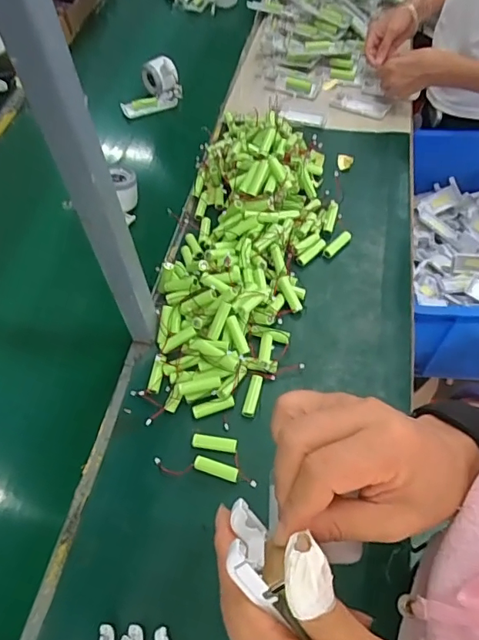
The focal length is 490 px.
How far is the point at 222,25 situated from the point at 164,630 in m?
1.313

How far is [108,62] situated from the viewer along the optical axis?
1326 millimetres

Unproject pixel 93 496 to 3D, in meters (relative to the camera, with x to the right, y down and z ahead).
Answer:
(-0.162, 0.195, 0.542)

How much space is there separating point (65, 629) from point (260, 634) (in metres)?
0.332

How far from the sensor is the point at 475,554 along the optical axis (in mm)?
236

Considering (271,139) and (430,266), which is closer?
(271,139)

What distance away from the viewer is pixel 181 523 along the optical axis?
1.683ft

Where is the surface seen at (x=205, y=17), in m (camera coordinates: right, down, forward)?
(-0.088, -0.776, 1.255)

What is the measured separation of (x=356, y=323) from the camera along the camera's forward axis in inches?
24.83

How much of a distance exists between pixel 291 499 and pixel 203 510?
30.8 cm

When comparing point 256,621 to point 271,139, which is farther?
point 271,139

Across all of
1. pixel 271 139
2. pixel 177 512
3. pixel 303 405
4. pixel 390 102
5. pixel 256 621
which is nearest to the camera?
pixel 256 621

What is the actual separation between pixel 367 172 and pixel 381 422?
0.648 m

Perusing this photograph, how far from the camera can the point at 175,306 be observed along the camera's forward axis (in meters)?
0.649

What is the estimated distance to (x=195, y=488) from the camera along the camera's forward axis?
0.527 m

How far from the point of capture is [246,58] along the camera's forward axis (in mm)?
1036

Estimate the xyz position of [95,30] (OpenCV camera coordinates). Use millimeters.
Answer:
(-380, -766, 1294)

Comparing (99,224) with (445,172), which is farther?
(445,172)

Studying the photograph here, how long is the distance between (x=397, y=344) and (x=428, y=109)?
0.591 meters

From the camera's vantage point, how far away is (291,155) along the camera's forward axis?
750 millimetres

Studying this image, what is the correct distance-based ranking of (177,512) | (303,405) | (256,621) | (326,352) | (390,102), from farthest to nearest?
(390,102) > (326,352) > (177,512) > (303,405) > (256,621)

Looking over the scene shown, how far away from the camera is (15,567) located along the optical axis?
0.687 m

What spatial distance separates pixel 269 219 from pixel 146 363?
267 mm
